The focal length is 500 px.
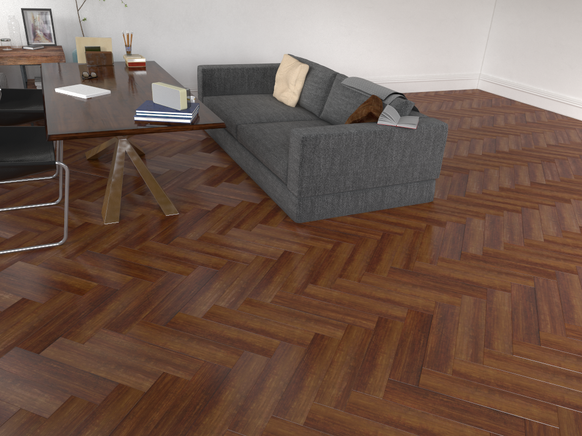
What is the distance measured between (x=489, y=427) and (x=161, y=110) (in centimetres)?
244

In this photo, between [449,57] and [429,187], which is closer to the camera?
[429,187]

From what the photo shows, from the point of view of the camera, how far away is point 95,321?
2527mm

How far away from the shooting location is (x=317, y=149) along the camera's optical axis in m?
3.41

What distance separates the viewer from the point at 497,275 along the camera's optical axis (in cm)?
312

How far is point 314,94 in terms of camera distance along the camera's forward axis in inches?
191

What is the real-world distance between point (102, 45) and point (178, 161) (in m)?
1.24

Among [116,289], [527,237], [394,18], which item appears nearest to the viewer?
[116,289]

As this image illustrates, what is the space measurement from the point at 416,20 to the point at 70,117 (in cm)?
582

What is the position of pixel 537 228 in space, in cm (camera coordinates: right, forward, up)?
(183, 374, 0)

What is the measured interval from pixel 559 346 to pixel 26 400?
8.15ft

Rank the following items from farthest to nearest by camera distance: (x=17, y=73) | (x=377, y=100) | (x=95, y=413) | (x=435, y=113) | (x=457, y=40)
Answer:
1. (x=457, y=40)
2. (x=435, y=113)
3. (x=17, y=73)
4. (x=377, y=100)
5. (x=95, y=413)

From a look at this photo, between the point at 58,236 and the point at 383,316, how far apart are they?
2.13 meters

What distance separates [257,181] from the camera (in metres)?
4.20

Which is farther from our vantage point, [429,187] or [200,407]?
[429,187]

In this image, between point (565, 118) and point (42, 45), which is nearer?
point (42, 45)

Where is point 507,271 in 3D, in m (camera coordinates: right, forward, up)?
(1.36, 3.17, -0.27)

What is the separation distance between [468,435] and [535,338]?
2.74 ft

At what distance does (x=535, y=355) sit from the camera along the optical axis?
2.47m

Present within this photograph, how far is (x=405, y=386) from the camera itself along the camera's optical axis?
2.24 metres

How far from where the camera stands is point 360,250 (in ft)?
10.8

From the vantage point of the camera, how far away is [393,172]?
378cm

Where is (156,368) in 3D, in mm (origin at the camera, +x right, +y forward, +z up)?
(-606, 2262, -625)
